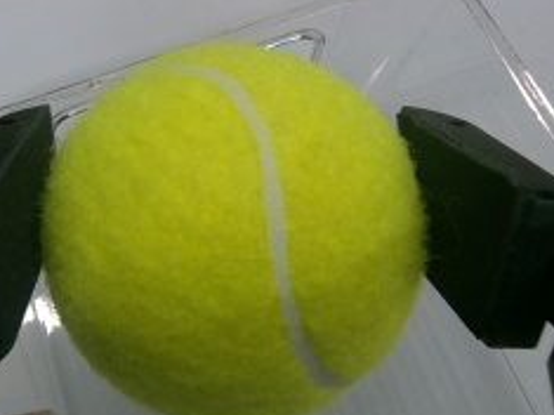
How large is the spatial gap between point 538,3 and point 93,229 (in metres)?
0.23

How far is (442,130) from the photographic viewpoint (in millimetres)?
102

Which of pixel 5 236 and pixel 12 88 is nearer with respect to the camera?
pixel 5 236

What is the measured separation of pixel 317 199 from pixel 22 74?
0.18 m

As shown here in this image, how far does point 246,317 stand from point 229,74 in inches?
1.62

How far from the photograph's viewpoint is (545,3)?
0.785 ft

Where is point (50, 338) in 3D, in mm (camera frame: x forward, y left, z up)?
(173, 81, -47)

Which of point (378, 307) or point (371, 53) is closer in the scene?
point (378, 307)

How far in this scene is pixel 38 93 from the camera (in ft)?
0.67

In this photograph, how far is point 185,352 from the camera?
0.259 feet

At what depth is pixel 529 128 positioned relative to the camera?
220 mm

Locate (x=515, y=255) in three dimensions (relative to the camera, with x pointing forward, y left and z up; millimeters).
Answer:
(85, -35, -7)

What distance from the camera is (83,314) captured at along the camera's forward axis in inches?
3.25

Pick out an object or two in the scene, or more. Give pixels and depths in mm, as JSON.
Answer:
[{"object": "yellow-green tennis ball", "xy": [227, 234], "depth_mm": 77}]

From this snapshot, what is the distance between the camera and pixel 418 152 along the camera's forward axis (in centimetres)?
10.5

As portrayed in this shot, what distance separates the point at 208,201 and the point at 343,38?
6.62 inches

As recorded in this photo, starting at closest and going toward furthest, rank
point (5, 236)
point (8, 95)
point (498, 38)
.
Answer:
point (5, 236) → point (8, 95) → point (498, 38)

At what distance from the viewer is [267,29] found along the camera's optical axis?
22.2 centimetres
